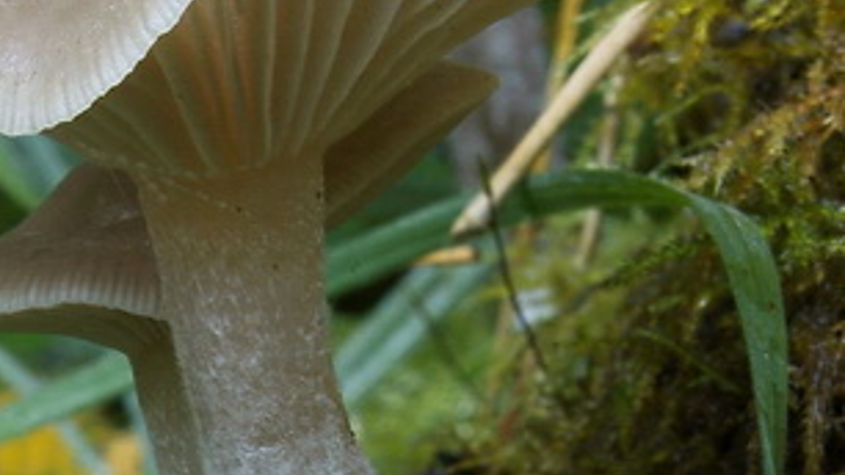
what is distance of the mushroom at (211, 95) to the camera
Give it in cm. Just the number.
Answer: 14.3
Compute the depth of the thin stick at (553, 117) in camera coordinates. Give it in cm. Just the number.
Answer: 17.7
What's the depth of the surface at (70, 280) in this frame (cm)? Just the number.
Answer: 15.2
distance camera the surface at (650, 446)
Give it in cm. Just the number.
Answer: 16.5
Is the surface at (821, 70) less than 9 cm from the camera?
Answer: No
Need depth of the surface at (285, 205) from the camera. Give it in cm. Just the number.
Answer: 15.1
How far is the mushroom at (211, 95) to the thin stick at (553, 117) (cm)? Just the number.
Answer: 4.0
